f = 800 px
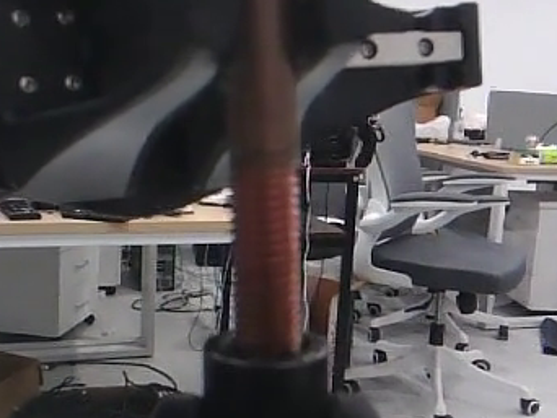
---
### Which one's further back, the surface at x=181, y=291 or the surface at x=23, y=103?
The surface at x=181, y=291

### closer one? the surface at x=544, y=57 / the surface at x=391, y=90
The surface at x=391, y=90

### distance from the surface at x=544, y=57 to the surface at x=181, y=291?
About 9.1 feet

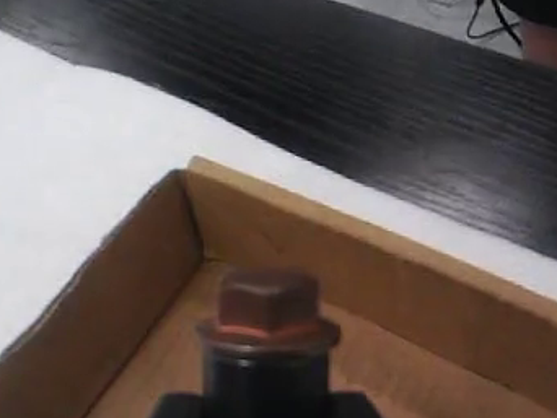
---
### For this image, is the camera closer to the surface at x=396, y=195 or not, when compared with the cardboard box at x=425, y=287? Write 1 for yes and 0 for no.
0

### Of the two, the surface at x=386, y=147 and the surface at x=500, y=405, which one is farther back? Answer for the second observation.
The surface at x=386, y=147

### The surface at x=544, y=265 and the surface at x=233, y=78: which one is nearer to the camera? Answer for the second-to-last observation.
The surface at x=233, y=78

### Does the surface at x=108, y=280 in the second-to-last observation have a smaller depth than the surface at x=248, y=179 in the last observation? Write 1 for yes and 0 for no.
0

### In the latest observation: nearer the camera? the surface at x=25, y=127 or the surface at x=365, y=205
The surface at x=365, y=205

